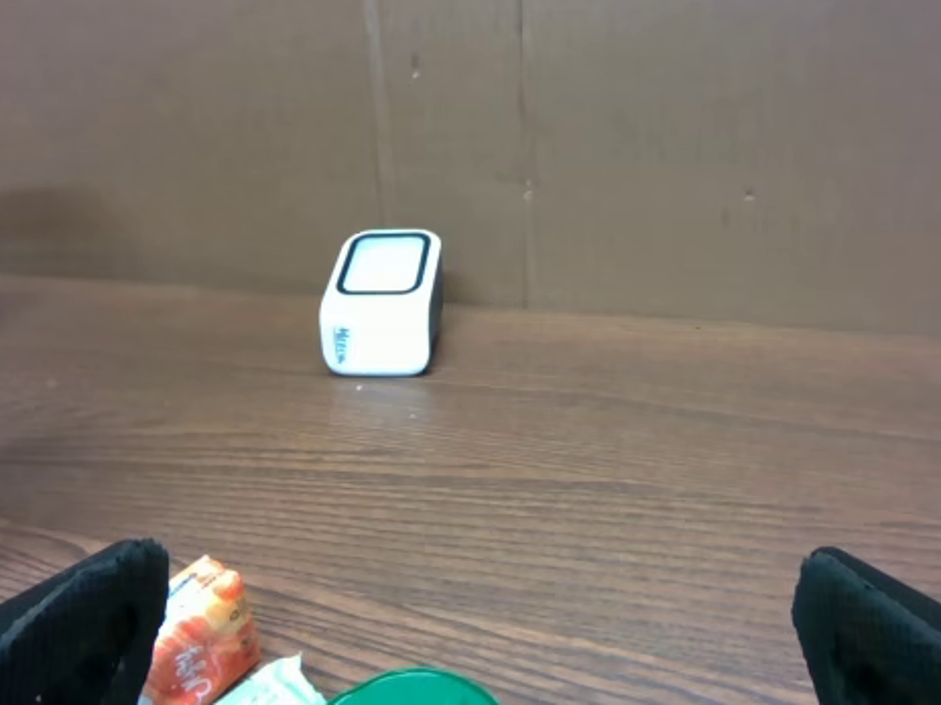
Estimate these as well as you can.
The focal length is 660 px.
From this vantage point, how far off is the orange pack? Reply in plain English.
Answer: The depth is 270 mm.
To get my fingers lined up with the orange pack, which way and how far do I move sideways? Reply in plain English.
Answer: Something like 114 mm to the left.
